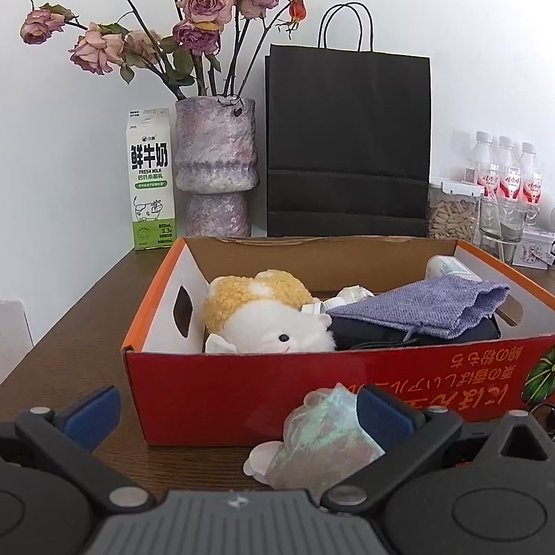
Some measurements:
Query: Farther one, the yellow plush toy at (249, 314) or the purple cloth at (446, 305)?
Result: The yellow plush toy
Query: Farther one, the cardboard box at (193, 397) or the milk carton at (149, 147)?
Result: The milk carton
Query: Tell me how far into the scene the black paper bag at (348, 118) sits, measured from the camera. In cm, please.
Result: Approximately 49.8 centimetres
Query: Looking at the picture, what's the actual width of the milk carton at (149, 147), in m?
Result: Approximately 0.069 metres
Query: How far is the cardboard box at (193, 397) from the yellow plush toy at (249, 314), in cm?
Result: Approximately 9.1 centimetres
